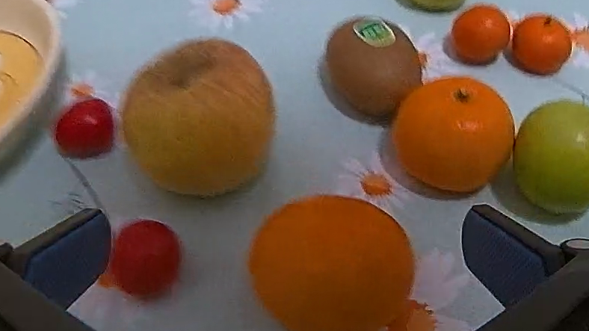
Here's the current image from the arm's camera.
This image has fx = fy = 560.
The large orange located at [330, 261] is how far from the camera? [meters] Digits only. 0.181
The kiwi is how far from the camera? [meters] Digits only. 0.284
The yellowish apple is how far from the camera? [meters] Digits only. 0.224
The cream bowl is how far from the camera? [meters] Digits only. 0.350
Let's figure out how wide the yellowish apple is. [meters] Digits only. 0.067
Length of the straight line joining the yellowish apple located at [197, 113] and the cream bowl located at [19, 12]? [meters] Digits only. 0.204
